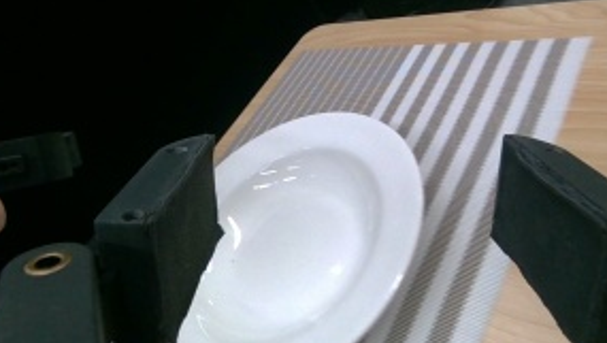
**Pixel <373, 26> closer than the plate near <305, 243>?**
No.

**From this vantage point, how far off is pixel <273, 45>?**
I'd say 1337 millimeters.

**Calculate the distance from the plate near <305, 243> to pixel <407, 165>.**
It's about 98 millimeters.

**Determine whether pixel <407, 165> or pixel <222, 207> is closer to the camera.**
It's pixel <407, 165>.

**How far from the camera would you say pixel <209, 222> is?**
That's 97 millimeters.

**Which is closer to the camera if you compare pixel <222, 35> and pixel <520, 94>?**
The nearer one is pixel <520, 94>.

**distance from pixel <209, 222> to pixel <273, 45>?**
Somewhere around 1299 millimeters.

**Pixel <373, 26> is how far from pixel <222, 35>?**
About 822 millimeters apart.

